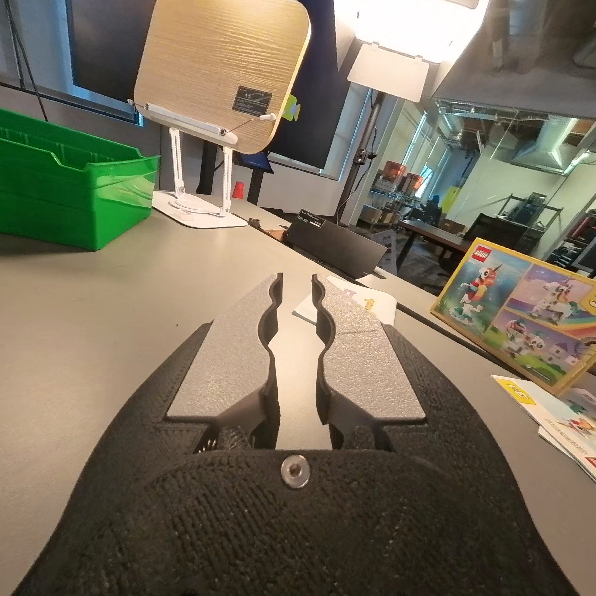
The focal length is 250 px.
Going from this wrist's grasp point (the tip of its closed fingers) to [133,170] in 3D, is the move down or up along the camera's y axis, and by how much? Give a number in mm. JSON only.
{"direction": "up", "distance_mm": 161}

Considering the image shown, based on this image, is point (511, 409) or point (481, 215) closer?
point (511, 409)

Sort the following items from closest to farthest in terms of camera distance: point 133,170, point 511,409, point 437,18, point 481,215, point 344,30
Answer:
point 511,409
point 133,170
point 437,18
point 344,30
point 481,215

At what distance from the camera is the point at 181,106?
0.478 m

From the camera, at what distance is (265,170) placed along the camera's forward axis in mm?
1646

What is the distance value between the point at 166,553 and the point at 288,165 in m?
4.273

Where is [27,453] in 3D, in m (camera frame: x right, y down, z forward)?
(-0.138, 0.079, 0.127)

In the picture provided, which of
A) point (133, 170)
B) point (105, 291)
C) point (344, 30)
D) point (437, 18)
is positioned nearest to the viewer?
point (105, 291)

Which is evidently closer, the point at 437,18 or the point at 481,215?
the point at 437,18

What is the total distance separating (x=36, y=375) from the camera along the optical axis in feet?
0.530

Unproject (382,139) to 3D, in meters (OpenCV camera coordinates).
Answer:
(1.562, -2.932, 4.618)

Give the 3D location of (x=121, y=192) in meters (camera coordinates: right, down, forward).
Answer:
(-0.229, -0.137, 0.324)

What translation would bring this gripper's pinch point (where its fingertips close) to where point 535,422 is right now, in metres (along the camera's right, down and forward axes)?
(0.255, 0.147, 0.116)

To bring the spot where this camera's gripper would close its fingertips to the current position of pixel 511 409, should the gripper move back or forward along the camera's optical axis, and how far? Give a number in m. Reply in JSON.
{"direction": "forward", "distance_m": 0.123}

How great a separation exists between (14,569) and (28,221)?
1.053 feet

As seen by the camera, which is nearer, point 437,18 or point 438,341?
point 438,341

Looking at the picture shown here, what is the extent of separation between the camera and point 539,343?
33.0 cm

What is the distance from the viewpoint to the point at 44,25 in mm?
1701

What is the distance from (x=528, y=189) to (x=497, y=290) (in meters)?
6.191

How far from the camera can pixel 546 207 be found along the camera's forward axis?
4.519 m

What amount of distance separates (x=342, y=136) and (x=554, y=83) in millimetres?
2835

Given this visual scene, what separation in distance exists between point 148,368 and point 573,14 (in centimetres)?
500.2

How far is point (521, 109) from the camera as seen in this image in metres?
3.524

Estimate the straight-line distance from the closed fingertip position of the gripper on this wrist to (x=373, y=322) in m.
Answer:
0.068

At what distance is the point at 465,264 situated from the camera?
0.404 meters

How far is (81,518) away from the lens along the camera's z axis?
0.047m

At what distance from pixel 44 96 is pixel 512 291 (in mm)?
2999
